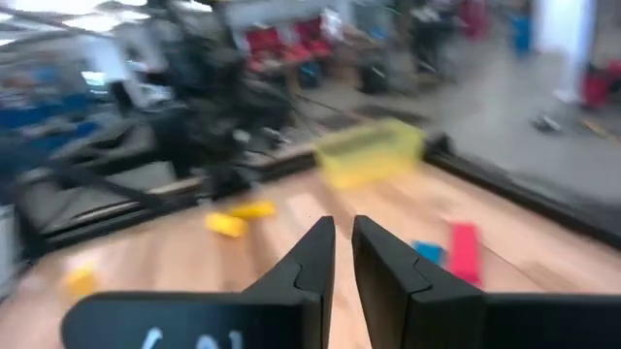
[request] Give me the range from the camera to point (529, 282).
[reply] 30.7 cm.
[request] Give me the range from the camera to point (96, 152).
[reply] 100.6 cm.
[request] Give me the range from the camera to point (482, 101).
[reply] 376.9 cm.
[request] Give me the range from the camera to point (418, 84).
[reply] 439.2 cm.
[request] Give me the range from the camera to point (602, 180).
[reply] 192.2 cm.
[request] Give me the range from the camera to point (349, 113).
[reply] 363.8 cm.
